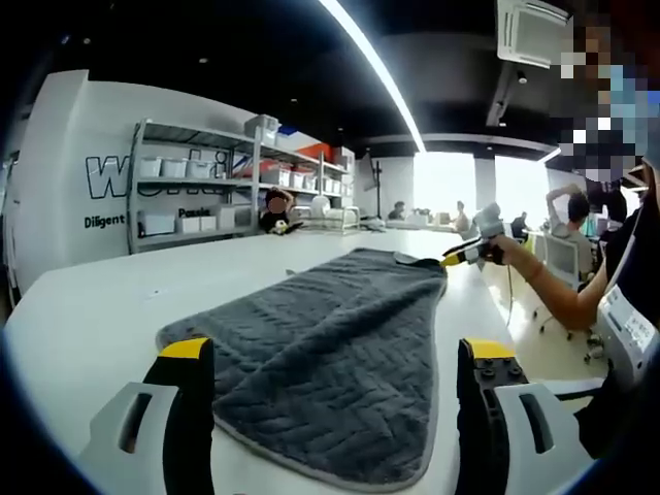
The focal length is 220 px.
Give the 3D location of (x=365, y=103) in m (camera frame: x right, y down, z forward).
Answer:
(0.589, -2.666, 3.433)

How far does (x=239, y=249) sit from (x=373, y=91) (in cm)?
354.1

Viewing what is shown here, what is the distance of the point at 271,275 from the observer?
502mm

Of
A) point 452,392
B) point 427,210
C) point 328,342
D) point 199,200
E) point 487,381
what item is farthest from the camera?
point 427,210

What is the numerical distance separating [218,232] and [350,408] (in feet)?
8.32

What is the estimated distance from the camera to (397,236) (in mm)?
1358

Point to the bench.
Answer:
(83, 320)

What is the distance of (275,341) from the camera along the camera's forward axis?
0.23 m

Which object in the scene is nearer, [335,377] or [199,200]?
[335,377]

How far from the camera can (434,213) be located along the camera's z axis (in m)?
3.85

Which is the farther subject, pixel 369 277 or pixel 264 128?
pixel 264 128

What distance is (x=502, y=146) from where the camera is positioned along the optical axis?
4.17 metres

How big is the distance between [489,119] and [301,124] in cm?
400.3

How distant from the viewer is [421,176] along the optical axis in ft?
19.22

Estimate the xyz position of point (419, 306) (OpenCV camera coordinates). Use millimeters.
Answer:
(139, 98, 328)

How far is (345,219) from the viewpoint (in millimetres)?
1357

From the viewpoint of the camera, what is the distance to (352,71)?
2402 millimetres

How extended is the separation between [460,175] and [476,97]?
10.009 feet
